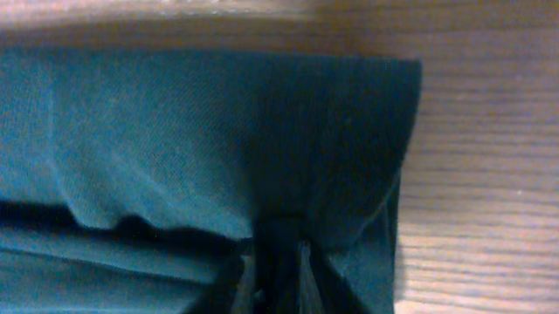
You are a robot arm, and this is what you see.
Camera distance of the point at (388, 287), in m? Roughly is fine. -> Somewhere near 0.11 metres.
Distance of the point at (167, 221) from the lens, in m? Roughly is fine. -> 0.10 metres or so.
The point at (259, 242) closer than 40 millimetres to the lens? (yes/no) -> no
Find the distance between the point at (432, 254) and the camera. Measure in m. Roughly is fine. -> The camera is 0.11 metres from the point at (432, 254).
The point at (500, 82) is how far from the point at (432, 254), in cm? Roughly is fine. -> The distance is about 6 centimetres.
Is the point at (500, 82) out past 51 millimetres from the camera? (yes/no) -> yes
